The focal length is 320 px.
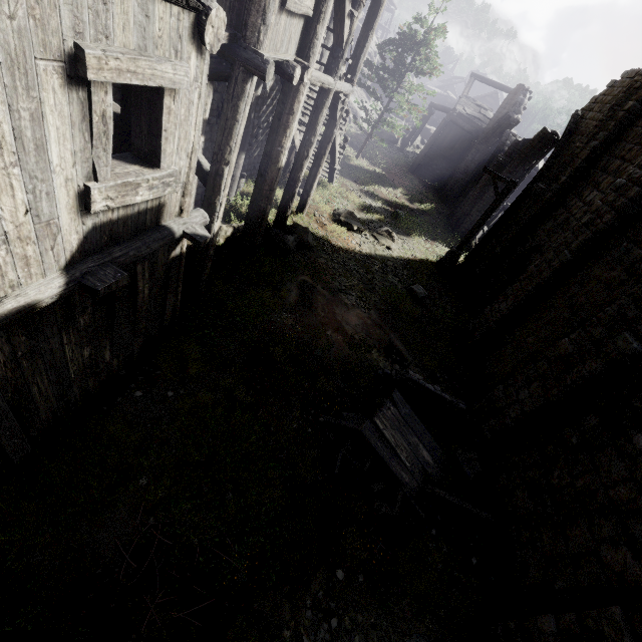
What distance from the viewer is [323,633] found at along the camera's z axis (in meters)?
4.59

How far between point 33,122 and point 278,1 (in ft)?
15.5

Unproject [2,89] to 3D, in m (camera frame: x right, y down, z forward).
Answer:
(-2.16, -1.57, 2.18)

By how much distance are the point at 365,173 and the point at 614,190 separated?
1375 centimetres

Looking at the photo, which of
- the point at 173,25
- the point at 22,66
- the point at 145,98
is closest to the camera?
the point at 22,66

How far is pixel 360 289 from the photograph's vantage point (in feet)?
39.3

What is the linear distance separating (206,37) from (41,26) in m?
1.80

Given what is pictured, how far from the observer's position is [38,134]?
2.53 m

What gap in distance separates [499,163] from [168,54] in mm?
21302

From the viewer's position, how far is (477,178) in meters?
21.5

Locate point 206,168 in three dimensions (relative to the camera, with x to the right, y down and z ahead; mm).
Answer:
(-2308, -3073, 6449)

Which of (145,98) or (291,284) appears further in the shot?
(291,284)

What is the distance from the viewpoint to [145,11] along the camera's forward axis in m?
2.84

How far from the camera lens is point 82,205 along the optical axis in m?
3.22

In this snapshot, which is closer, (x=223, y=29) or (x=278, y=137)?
(x=223, y=29)

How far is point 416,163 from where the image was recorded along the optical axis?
27781mm

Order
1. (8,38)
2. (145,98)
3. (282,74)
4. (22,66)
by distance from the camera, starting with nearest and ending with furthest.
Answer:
(8,38) < (22,66) < (145,98) < (282,74)

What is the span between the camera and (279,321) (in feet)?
28.7

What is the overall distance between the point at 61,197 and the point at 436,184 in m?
30.3

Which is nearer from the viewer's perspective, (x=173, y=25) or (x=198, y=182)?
(x=173, y=25)

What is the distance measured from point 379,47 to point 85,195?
893 inches

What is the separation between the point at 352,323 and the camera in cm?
1012

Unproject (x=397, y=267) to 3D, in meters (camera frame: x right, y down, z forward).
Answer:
(3.46, -2.42, 14.47)
